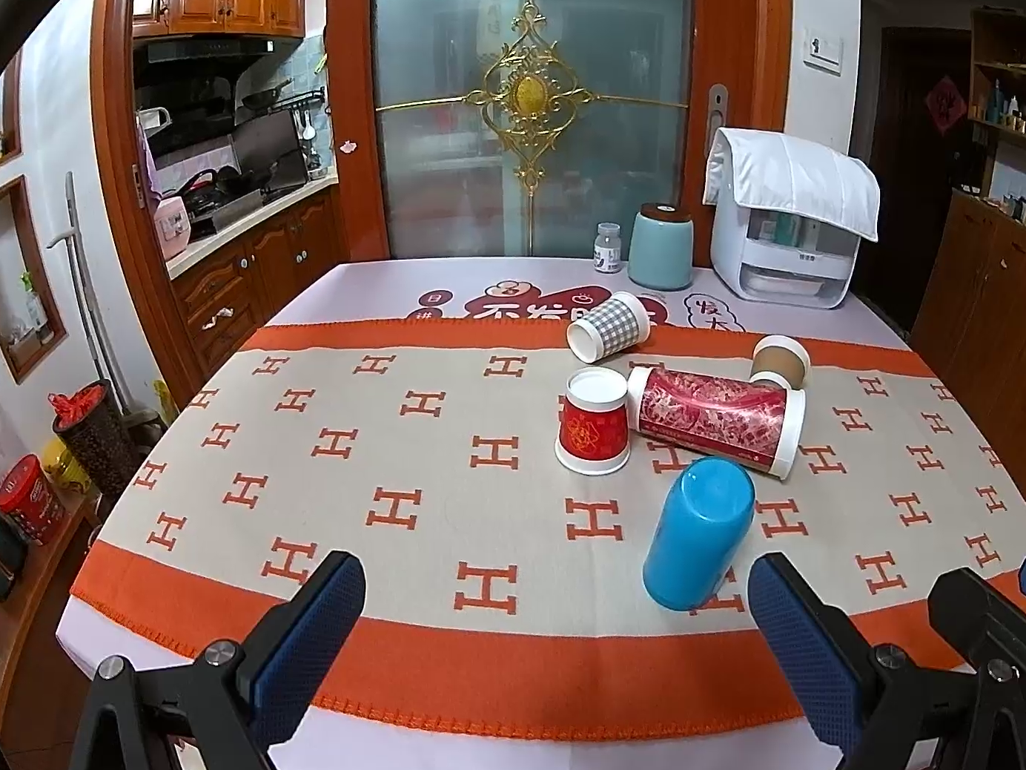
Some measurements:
the small red paper cup near column 593, row 432 or the small white bottle in front = small red paper cup
closer one (the brown cup near column 780, row 361, the table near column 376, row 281) = brown cup
front-most of the tall red patterned cup near column 717, row 420, the blue plastic cup near column 699, row 533 = blue plastic cup
object width the checked cup near column 610, row 326 (cm) = 6.2
straight-line distance the checked cup near column 610, row 326 to the tall red patterned cup near column 717, row 420 (cm) = 20.0
Distance (the brown cup near column 780, row 361, the table) (cm) = 70.2
